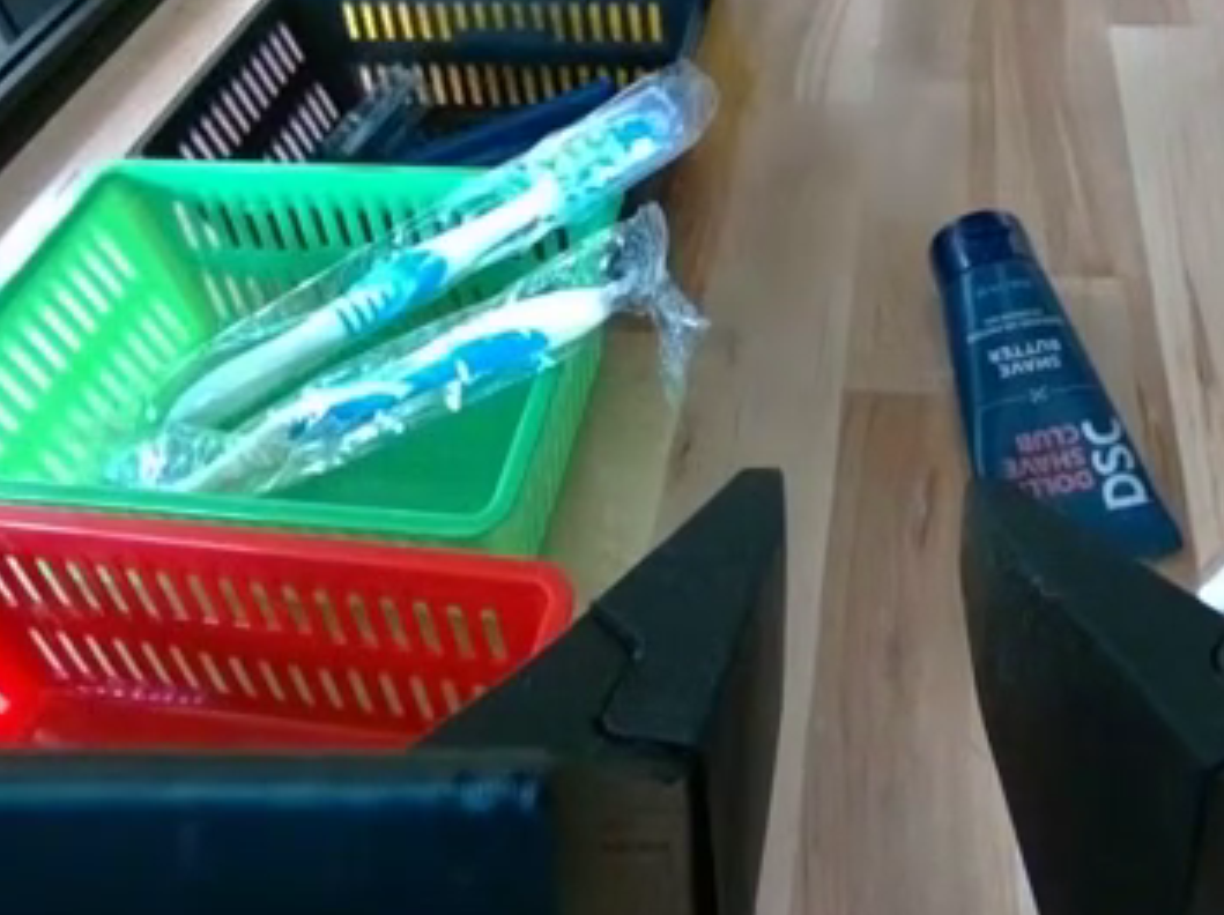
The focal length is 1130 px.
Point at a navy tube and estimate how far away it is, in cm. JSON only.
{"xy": [1048, 376], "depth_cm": 28.5}
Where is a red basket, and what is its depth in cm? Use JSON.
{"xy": [39, 670], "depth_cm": 24.9}
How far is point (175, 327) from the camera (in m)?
0.324
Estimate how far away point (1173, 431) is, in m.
0.292
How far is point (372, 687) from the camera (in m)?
0.231
